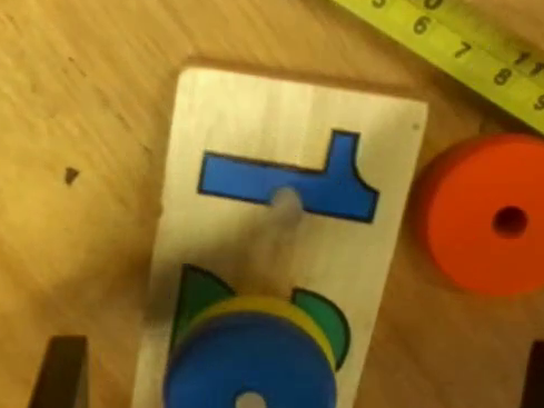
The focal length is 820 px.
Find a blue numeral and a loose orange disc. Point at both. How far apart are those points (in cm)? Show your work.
Blue numeral: at (247, 178), depth ≈ 17.9 cm
Loose orange disc: at (467, 221), depth ≈ 17.9 cm
Gap across the image ≈ 4.9 cm
Depth gap = 17.9 - 17.9 = 0.0 cm
Straight-line distance = √(gap across the image² + depth gap²) = √(4.9² + 0.0²) = 4.9 cm
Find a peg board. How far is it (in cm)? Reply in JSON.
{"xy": [292, 105], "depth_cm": 17.3}
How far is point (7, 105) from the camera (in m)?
0.191
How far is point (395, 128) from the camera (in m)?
0.172
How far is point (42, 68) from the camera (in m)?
0.187
